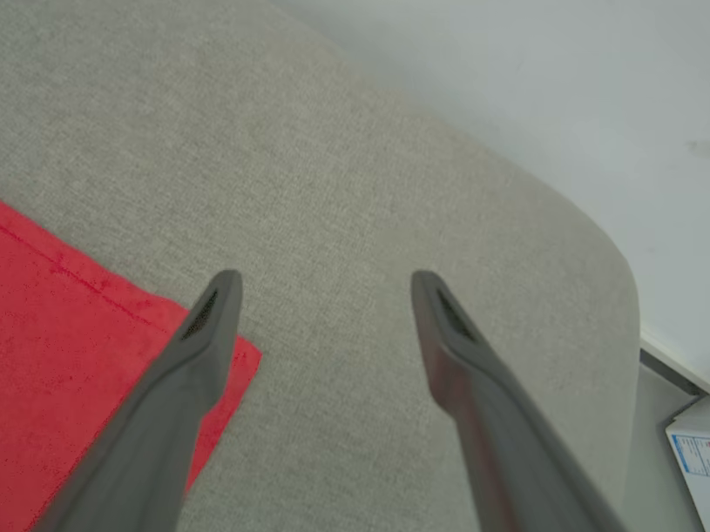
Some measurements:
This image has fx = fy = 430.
The surface at (645, 501) and the surface at (595, 363): which one is nearer to the camera? -> The surface at (595, 363).
quick q: the surface at (274, 311) under 11 cm from the cam? Yes or no? -> No.
Seen from the camera, which is farther off, the surface at (603, 284) or the surface at (213, 57)? -> The surface at (603, 284).
Roughly how far is the surface at (603, 284) from the surface at (262, 245) in the actual scene? Use centimetres. No need to be exact. -> 29 cm.
Depth of the surface at (262, 245) from the viewer? Use centimetres. No need to be exact. -> 24 cm.
The surface at (171, 93) is how far from the camera? Use centimetres. No need to be exact. -> 25 cm.
